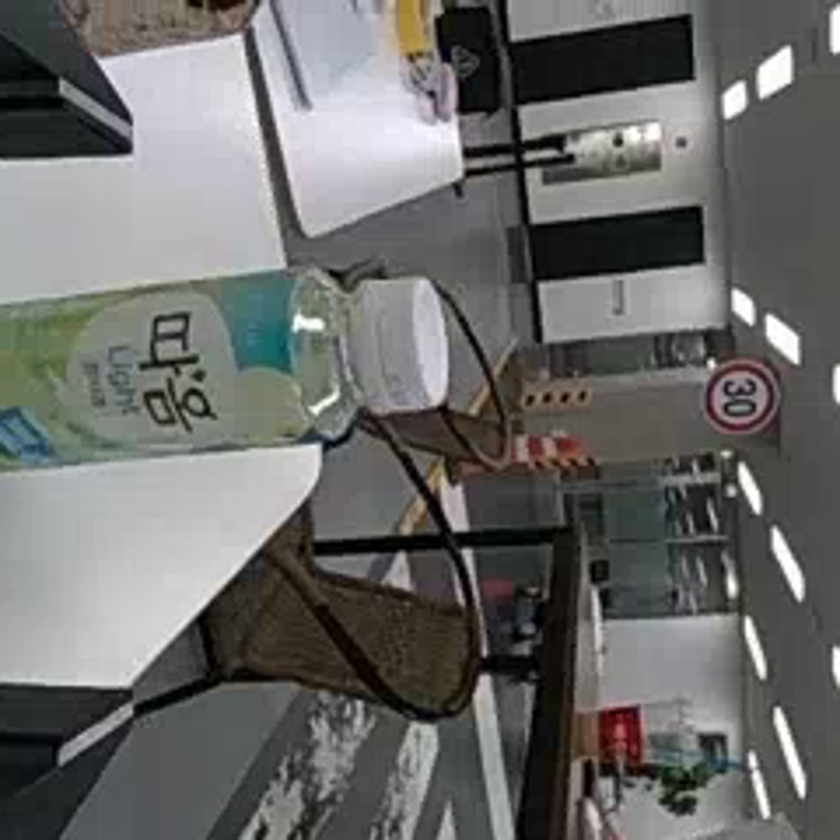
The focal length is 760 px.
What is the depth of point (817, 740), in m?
6.938
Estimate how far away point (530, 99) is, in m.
8.864
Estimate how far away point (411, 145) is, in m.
1.447
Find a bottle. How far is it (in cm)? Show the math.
Location: (99, 376)
Opposite edges: (147, 289), (161, 453)
Size in the image = √((161 − 147)² + (453 − 289)²) = 165 px
Physical size ≈ 4.9 cm
Distance from the camera = focal length × physical size / size in the image = 760 × 4.9 / 165 = 22.6 cm
